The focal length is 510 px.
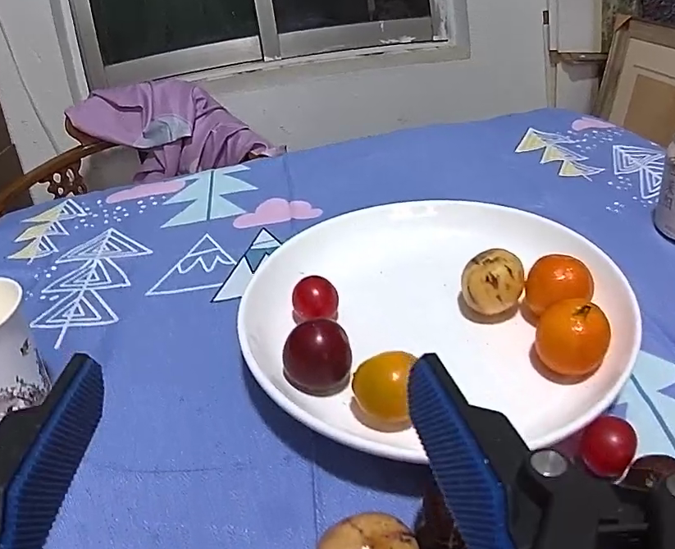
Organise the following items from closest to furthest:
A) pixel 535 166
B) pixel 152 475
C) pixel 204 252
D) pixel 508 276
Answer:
pixel 152 475
pixel 508 276
pixel 204 252
pixel 535 166

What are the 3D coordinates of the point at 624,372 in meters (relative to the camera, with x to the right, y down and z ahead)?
(0.153, 0.053, 0.232)

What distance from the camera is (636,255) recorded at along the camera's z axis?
1.253 ft

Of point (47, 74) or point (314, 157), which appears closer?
point (314, 157)

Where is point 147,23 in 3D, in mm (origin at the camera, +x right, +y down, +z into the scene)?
(-545, -743, 1283)

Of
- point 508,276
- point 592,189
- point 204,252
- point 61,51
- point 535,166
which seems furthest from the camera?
point 61,51

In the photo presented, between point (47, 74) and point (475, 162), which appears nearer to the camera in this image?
point (475, 162)

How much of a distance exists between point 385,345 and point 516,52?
139.8 centimetres

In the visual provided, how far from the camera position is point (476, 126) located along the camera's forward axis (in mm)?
643

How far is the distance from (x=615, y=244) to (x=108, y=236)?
1.621ft

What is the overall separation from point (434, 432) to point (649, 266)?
0.36 m

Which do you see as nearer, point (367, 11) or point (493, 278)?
point (493, 278)

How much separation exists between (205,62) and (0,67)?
615 mm

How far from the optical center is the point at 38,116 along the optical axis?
3.935 feet

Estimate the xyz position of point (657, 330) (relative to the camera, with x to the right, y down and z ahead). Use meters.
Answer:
(0.229, 0.043, 0.305)

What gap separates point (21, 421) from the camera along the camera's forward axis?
8.0 cm

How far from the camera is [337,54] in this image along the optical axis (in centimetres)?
137.8

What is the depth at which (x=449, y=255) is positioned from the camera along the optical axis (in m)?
0.39

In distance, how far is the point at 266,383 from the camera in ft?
0.83

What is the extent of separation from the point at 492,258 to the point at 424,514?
0.571 feet

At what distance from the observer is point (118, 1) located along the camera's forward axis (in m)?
1.23

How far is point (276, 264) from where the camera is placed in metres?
0.36

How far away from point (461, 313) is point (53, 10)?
133.6 centimetres
